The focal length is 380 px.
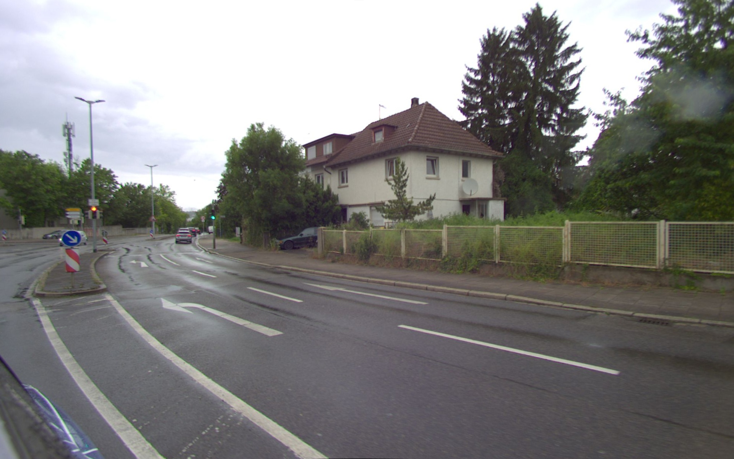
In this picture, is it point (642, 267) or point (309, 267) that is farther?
point (309, 267)

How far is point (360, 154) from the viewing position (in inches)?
1009

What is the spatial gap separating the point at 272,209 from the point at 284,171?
2.61m

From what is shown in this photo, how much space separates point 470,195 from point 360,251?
11.0 m

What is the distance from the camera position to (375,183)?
25.2 meters

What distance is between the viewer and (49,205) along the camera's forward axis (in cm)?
6439

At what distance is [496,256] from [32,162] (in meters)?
73.6

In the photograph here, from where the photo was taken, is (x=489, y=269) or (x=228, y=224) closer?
(x=489, y=269)

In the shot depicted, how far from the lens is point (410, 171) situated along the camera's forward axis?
22399 mm

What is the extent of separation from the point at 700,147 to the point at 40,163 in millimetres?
79062

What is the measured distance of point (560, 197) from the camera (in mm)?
33426

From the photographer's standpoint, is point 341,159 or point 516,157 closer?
point 341,159

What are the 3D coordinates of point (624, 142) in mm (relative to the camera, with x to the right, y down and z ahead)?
(7156, -2251, 10359)

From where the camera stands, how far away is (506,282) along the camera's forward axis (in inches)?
364

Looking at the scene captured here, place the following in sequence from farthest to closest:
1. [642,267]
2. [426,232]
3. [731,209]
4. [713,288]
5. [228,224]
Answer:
[228,224] → [426,232] → [731,209] → [642,267] → [713,288]

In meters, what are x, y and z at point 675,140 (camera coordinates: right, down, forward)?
(7.73, -2.09, 9.40)

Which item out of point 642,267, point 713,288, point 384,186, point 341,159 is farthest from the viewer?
point 341,159

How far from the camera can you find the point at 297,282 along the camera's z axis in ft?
36.7

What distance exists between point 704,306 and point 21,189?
79.3 m

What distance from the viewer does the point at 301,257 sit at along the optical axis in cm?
1849

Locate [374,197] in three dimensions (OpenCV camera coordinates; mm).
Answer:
(861, -1994, 25442)

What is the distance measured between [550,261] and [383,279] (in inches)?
179

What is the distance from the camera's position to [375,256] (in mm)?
15374
